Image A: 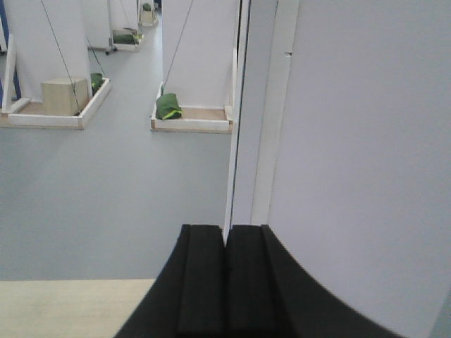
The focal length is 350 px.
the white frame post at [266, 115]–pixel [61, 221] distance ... 1542 mm
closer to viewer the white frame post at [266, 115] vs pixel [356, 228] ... The white frame post at [266, 115]
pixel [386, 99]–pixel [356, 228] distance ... 230 mm
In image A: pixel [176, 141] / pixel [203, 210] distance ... 921 mm
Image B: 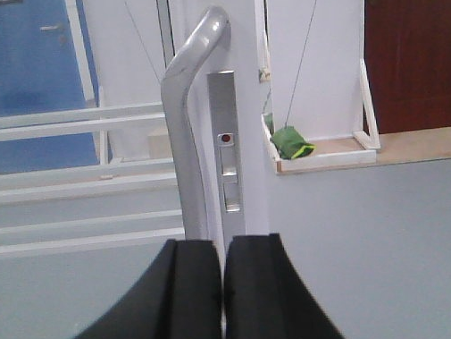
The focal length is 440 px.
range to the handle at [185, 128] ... 381 mm
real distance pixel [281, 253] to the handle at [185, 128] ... 284 mm
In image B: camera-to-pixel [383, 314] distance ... 1539 mm
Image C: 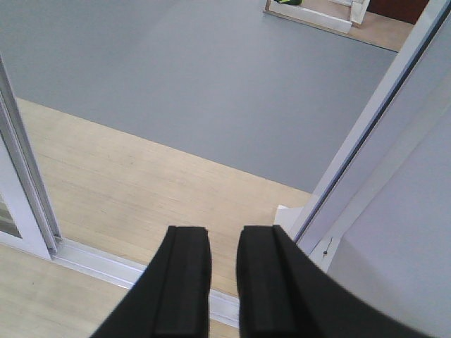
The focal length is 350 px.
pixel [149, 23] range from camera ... 2156 mm
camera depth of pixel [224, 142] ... 1563 mm
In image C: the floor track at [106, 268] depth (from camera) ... 1071 mm
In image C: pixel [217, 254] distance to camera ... 1173 mm
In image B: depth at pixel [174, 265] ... 105 mm
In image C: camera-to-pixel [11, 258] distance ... 1059 mm
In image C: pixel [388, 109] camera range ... 424 mm
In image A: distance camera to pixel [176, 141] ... 2672 mm
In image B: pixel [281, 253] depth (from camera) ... 107 mm
